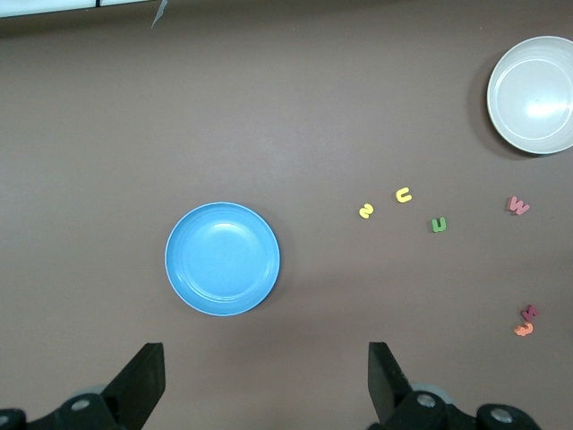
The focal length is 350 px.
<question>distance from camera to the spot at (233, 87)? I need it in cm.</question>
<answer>60.9cm</answer>
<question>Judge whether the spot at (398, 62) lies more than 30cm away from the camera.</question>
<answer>yes</answer>
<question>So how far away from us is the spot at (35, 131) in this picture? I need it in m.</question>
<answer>0.613m</answer>
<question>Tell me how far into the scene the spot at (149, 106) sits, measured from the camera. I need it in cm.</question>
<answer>61.1cm</answer>
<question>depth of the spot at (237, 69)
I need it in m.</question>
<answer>0.608m</answer>
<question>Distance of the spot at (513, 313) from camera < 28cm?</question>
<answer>no</answer>
